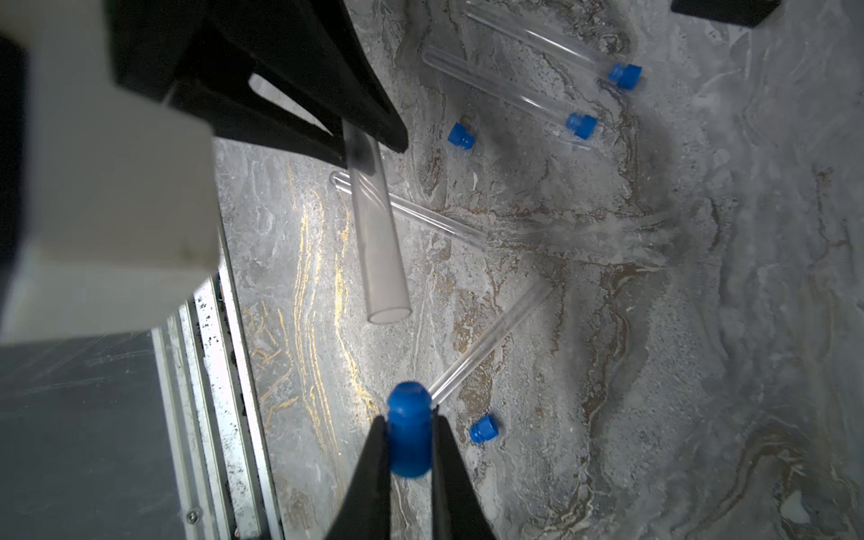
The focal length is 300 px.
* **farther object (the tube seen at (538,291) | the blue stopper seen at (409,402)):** tube
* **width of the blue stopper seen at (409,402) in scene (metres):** 0.013
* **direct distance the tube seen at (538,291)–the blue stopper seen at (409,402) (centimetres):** 19.3
